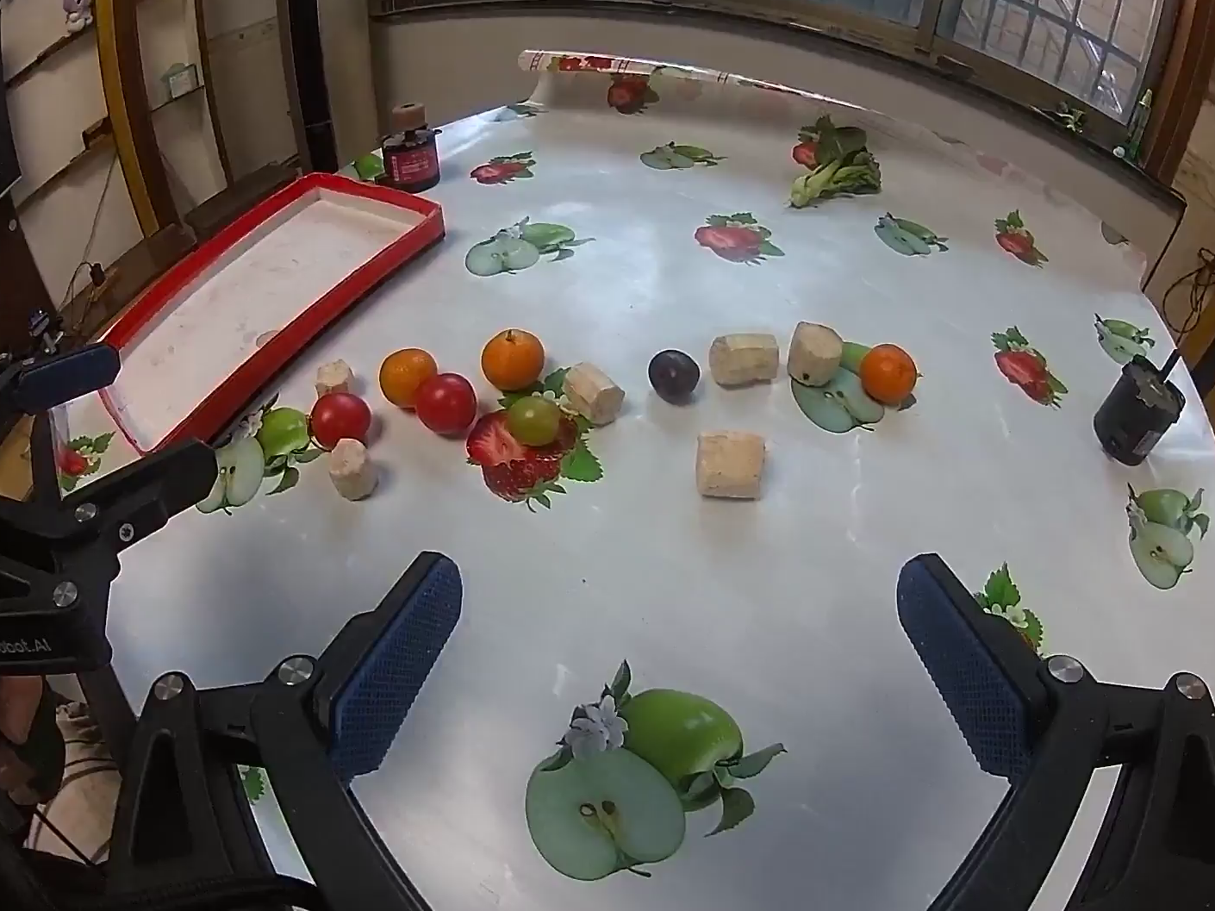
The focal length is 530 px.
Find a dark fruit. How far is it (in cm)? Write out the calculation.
Pixel: (674, 373)
Endpoints: (652, 357), (692, 392)
Size in pixels = sqrt((692 - 652)**2 + (392 - 357)**2) = 53 px
Actual size ~ 2.9 cm
Depth = focal length * actual size / size in pixels = 530 * 2.9 / 53 = 29.0 cm
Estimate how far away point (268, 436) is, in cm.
24.7
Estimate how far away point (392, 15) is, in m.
1.452
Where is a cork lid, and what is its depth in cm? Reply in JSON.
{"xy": [406, 116], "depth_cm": 40.8}
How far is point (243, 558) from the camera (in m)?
0.195
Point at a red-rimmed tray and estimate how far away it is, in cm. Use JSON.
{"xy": [291, 264], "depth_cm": 35.3}
